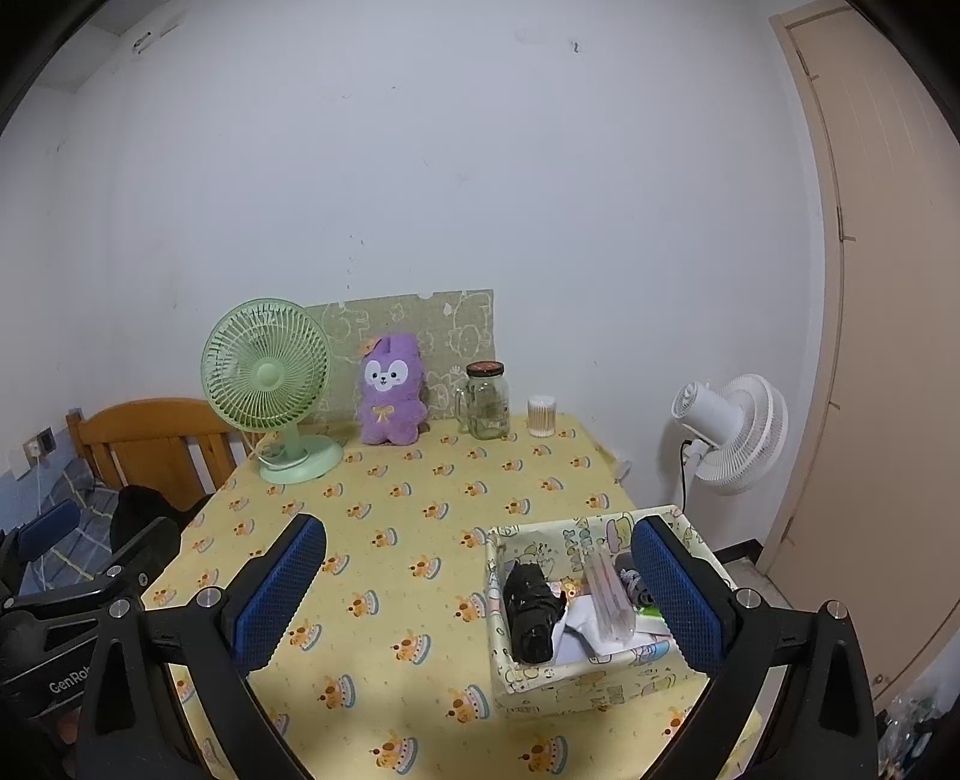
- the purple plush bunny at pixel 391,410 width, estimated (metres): 0.120
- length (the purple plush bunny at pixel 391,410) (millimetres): 221
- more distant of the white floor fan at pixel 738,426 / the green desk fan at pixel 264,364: white floor fan
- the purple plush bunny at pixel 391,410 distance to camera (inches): 27.7
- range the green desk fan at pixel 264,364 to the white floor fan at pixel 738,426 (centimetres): 91.3
